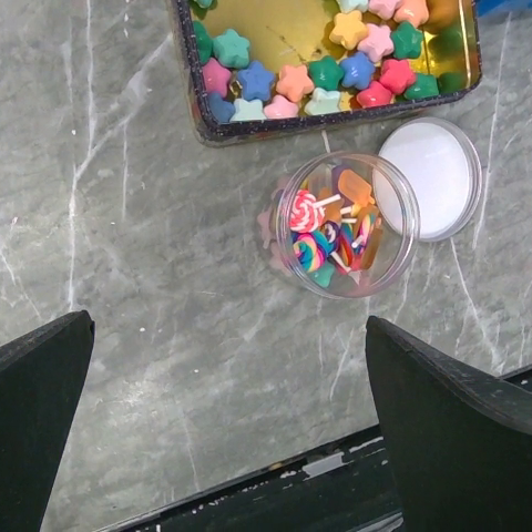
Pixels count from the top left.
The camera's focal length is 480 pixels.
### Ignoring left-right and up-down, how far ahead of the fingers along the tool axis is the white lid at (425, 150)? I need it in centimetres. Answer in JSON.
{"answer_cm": 19.7}

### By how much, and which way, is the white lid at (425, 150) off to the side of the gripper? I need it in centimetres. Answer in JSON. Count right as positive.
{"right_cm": 13.0}

